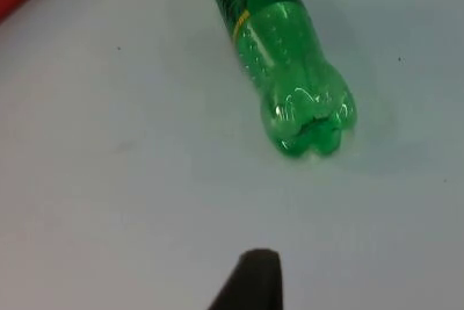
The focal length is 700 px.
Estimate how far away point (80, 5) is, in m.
0.586
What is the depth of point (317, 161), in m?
0.468
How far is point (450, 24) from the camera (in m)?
0.544
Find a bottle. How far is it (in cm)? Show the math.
Location: (306, 98)
Edge pixels: (238, 54), (308, 16)
Apparent size = sqrt((308 - 238)^2 + (54 - 16)^2) = 80 px
True size ≈ 5.6 cm
Distance = focal length * true size / apparent size = 700 * 5.6 / 80 = 49.0 cm
